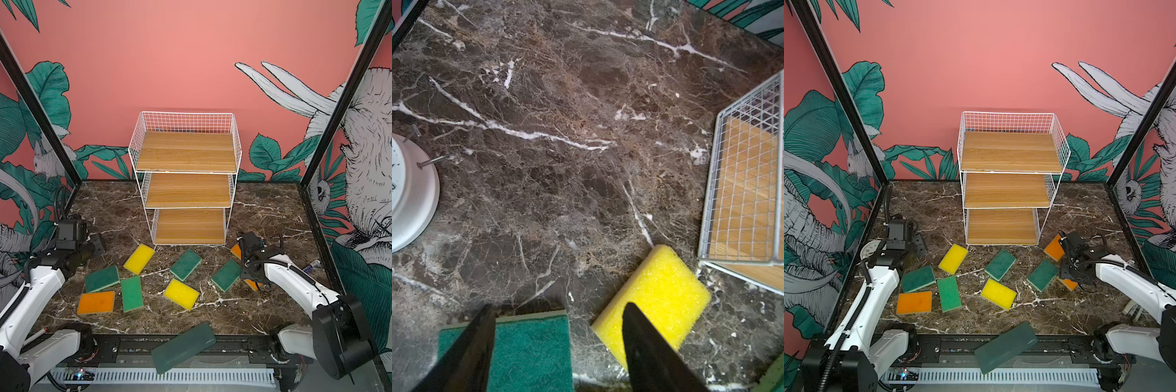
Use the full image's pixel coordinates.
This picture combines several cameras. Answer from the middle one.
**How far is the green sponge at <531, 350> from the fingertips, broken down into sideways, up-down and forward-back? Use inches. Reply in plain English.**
To land the fingertips on the green sponge at <531, 350>, translate the gripper 0.8 inches to the left, 4.7 inches down and 2.1 inches forward.

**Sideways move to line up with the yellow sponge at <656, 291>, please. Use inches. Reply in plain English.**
To be in line with the yellow sponge at <656, 291>, the fingertips should slide 4.1 inches to the right.

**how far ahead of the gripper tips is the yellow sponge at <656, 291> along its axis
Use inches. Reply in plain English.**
Along the tool axis, the yellow sponge at <656, 291> sits beyond the tool tip by 3.7 inches.

